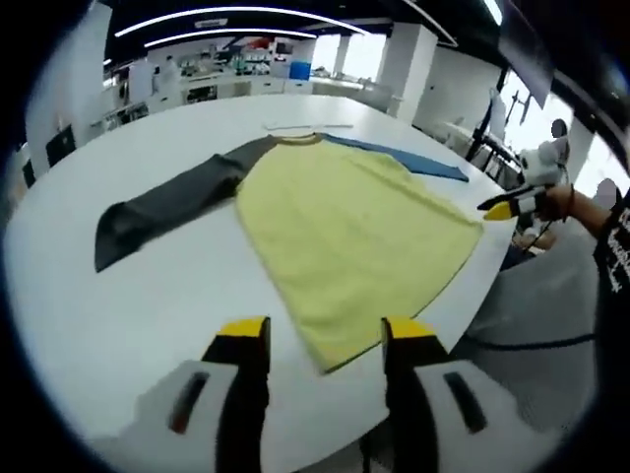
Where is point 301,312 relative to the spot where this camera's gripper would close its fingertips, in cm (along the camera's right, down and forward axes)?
(-1.7, 2.2, 5.1)

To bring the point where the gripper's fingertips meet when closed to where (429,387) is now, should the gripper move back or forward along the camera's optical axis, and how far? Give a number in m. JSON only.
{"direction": "back", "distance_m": 0.075}

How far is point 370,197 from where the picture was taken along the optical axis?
1.049 ft

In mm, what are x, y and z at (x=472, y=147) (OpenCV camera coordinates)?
(775, -439, 810)

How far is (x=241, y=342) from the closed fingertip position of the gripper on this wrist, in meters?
0.056

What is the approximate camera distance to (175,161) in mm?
327

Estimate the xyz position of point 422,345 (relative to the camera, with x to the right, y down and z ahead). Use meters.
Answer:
(0.046, 0.053, 0.079)

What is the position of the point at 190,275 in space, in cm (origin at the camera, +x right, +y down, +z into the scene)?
(-13.7, 4.5, 17.8)

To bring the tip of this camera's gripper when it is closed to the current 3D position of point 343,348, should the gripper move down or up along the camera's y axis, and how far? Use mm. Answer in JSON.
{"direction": "down", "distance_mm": 49}

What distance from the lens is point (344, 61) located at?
4.662m

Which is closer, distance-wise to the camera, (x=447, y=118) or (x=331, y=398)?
(x=331, y=398)

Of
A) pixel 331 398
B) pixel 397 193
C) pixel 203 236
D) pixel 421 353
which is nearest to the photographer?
pixel 421 353

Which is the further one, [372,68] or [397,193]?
[372,68]

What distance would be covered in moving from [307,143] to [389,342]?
0.428m

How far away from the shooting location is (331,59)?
4692 millimetres

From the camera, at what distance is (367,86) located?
2532 millimetres

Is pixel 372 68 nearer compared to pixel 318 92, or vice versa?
pixel 318 92

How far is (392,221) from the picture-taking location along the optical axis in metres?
0.288

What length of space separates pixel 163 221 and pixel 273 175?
0.594ft

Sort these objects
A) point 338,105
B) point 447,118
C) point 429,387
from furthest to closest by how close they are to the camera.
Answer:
point 447,118, point 338,105, point 429,387

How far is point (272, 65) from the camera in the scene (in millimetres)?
2206

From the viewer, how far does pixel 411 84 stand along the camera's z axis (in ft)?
10.812

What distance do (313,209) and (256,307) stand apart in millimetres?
151

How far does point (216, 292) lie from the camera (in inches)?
6.80

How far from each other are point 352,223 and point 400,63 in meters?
4.805

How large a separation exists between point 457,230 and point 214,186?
39.1 centimetres

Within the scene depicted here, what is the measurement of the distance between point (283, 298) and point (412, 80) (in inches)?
191.13
